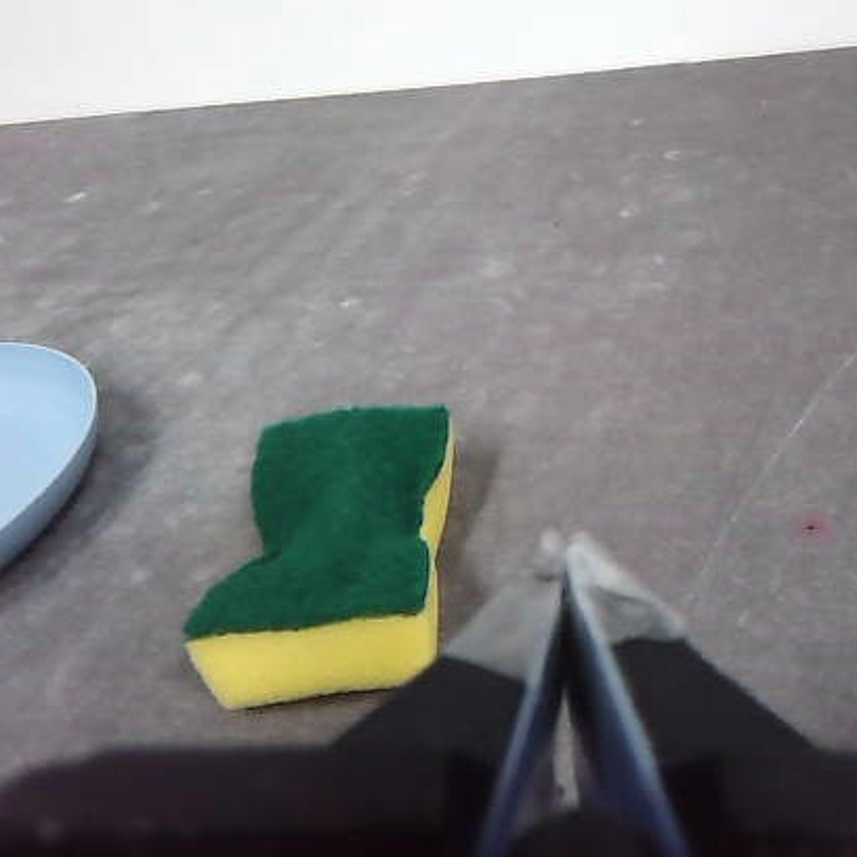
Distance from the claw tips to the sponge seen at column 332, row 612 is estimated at 14 centimeters.
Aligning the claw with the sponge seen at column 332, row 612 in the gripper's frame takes 6 centimeters left and 7 centimeters down.
